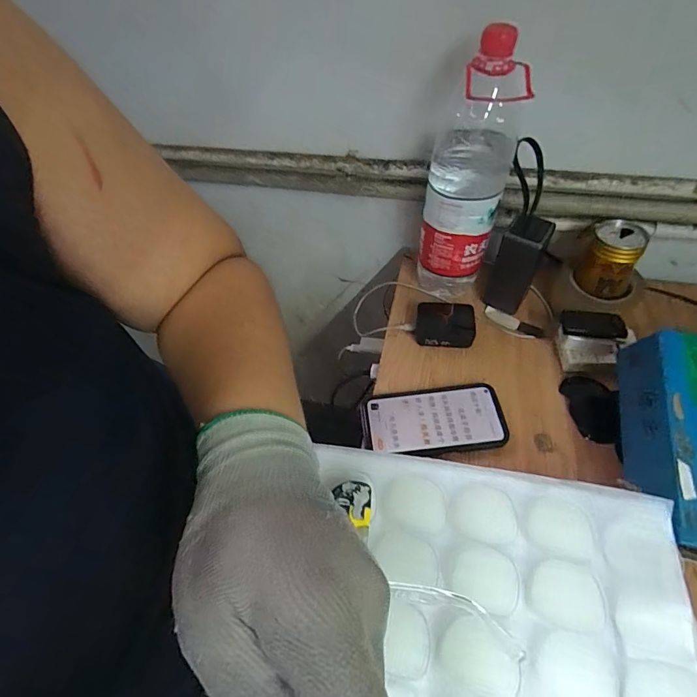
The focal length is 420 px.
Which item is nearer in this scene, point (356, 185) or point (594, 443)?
point (594, 443)

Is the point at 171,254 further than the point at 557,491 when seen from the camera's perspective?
No

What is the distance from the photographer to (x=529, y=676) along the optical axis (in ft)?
0.926

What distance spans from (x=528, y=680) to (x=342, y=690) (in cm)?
23.3

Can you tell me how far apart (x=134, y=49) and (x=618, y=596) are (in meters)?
0.785

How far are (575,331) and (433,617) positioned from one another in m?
0.374

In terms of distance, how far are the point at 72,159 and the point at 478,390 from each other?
0.450 meters

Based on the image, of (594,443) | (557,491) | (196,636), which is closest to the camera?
(196,636)

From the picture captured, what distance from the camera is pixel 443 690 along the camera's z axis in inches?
11.09

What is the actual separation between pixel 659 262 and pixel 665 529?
462 millimetres

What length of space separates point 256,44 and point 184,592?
1.982 ft

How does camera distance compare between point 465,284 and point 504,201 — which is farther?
point 465,284

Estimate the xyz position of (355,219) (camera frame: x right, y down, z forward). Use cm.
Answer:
(1.1, -19.8, 64.1)

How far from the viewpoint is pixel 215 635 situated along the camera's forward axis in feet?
0.468

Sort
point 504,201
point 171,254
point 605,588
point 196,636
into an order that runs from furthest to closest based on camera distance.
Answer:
point 504,201 > point 605,588 > point 171,254 > point 196,636

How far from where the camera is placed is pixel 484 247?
0.552 metres

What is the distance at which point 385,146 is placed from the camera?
2.314 feet

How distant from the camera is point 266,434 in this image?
0.658 feet

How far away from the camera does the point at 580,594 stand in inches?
12.03

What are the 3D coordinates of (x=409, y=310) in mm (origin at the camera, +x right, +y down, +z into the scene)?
(91, -57, 621)

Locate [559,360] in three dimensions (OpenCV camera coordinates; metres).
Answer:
(0.275, 0.016, 0.544)

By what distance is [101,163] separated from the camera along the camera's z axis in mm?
223

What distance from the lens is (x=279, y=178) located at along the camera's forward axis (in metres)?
0.607
